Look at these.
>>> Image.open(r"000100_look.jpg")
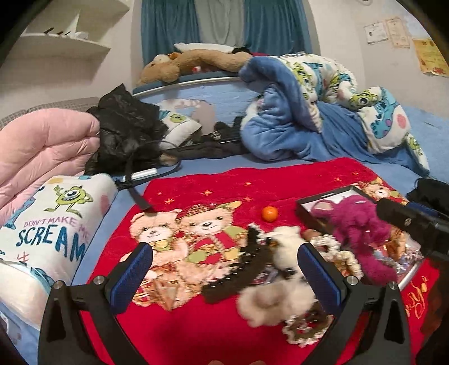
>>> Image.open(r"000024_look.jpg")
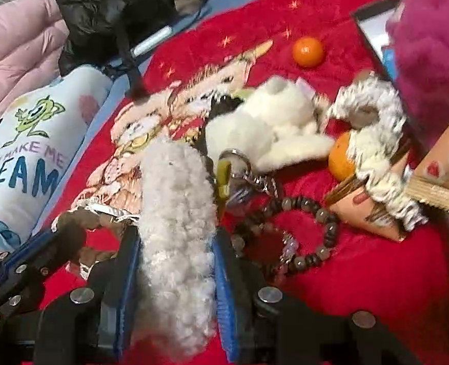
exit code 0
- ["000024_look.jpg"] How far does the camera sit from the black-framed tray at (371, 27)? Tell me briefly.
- Roughly 27.6cm from the viewpoint.
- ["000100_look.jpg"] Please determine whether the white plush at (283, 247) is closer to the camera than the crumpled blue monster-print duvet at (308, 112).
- yes
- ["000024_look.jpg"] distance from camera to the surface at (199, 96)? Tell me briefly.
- I'd say 42.9cm.
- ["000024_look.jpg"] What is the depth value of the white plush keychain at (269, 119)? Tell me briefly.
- 24.4cm, roughly.
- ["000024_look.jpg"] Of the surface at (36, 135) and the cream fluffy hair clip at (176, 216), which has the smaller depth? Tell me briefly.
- The cream fluffy hair clip at (176, 216) is nearer.
